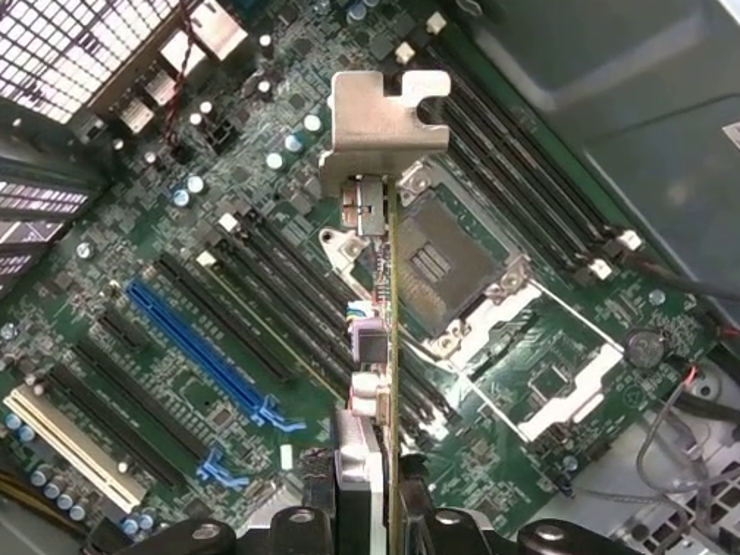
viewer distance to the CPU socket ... 30.3 centimetres
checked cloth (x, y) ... No checked cloth visible
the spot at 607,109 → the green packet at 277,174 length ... Not in frame
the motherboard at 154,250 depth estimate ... 28.9 centimetres
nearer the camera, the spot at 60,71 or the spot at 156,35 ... The spot at 60,71
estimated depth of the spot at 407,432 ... 30.4 centimetres
